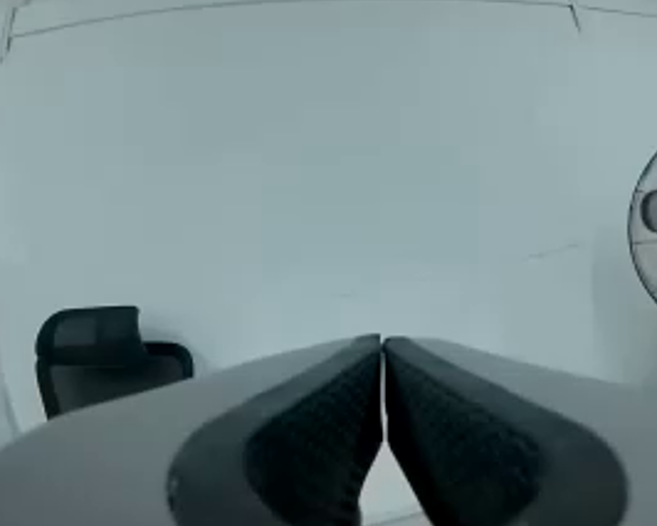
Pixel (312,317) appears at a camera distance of 1229 millimeters.
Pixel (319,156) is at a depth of 1182 millimeters.
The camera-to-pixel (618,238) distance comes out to 1259 millimeters.
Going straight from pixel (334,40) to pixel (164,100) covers 632 millimeters.
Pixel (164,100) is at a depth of 1146 millimeters.
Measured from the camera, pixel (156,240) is 1190 millimeters away.
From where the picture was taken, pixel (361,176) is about 1192 millimeters away.
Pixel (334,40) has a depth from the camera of 1147 millimeters.
